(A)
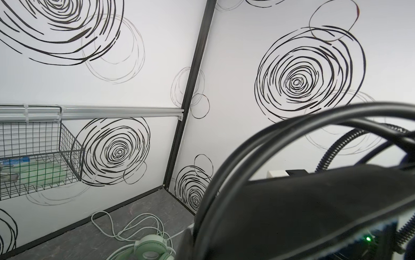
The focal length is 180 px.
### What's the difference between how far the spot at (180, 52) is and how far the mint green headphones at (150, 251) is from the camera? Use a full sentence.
Along the optical axis, the spot at (180, 52) is offset behind the mint green headphones at (150, 251) by 0.212 meters.

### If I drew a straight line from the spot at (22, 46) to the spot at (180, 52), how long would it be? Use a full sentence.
The real-world distance between the spot at (22, 46) and the spot at (180, 52) is approximately 0.504 meters.

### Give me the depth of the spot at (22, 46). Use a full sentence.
The distance between the camera and the spot at (22, 46) comes out to 0.389 meters.

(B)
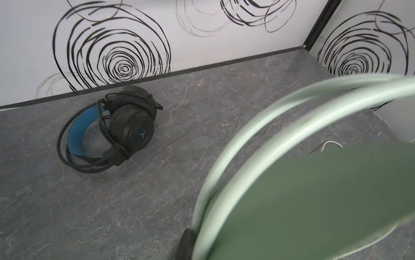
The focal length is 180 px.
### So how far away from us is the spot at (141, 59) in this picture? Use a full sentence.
The distance between the lens and the spot at (141, 59) is 0.555 meters.

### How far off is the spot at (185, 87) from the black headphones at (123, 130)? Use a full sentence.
The direct distance between the black headphones at (123, 130) and the spot at (185, 87) works out to 0.264 meters.

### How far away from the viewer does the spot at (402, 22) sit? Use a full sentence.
The range from the camera to the spot at (402, 22) is 0.556 meters.

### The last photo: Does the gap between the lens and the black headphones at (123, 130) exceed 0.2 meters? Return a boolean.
true

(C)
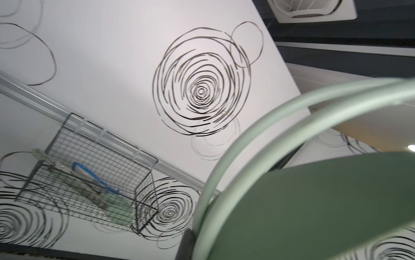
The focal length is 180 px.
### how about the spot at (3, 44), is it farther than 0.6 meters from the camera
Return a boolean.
false

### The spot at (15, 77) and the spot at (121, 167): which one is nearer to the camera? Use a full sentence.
Measured from the camera, the closer of the spot at (15, 77) and the spot at (121, 167) is the spot at (15, 77).

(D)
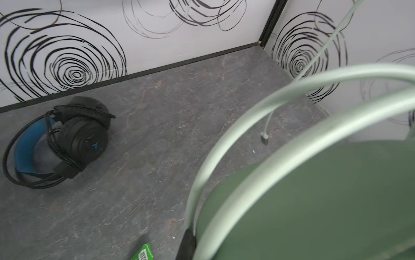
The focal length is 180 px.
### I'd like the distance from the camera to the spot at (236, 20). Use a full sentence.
In this image, the depth of the spot at (236, 20) is roughly 0.692 meters.

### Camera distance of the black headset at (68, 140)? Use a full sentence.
The camera is separated from the black headset at (68, 140) by 0.347 meters.

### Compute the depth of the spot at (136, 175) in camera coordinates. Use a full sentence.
The distance between the camera and the spot at (136, 175) comes out to 0.429 meters.

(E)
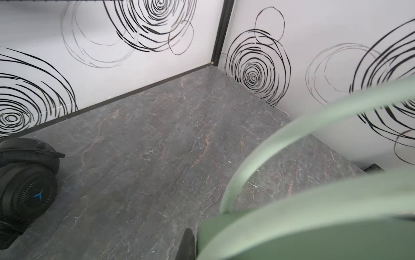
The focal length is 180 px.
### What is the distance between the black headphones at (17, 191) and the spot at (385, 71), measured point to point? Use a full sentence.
The black headphones at (17, 191) and the spot at (385, 71) are 0.871 meters apart.

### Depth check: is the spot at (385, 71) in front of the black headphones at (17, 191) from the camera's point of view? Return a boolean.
false

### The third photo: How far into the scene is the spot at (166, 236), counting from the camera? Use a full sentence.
From the lens, the spot at (166, 236) is about 0.768 meters away.

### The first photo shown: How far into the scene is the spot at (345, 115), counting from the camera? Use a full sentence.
From the lens, the spot at (345, 115) is about 0.078 meters away.

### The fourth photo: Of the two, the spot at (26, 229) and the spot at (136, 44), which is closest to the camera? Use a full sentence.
Between the spot at (26, 229) and the spot at (136, 44), the lens is nearest to the spot at (26, 229).

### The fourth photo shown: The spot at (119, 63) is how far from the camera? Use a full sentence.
The distance between the lens and the spot at (119, 63) is 0.574 meters.

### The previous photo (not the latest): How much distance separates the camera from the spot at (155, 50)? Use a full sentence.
Looking through the camera, the spot at (155, 50) is about 0.605 meters away.

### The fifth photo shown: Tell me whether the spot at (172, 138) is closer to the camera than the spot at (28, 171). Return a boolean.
false

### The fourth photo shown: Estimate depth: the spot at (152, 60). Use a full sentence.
The image puts the spot at (152, 60) at a depth of 0.627 meters.

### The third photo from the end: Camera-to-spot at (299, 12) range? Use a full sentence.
From the lens, the spot at (299, 12) is about 2.020 meters away.

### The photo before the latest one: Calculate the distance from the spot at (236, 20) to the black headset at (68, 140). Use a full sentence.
As the crow flies, the spot at (236, 20) to the black headset at (68, 140) is 0.665 meters.

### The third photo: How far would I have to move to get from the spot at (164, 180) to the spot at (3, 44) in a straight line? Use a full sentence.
The Euclidean distance from the spot at (164, 180) to the spot at (3, 44) measures 0.521 meters.

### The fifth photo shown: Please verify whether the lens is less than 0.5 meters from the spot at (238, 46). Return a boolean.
false

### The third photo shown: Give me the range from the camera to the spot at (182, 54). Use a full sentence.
From the lens, the spot at (182, 54) is about 0.491 meters away.

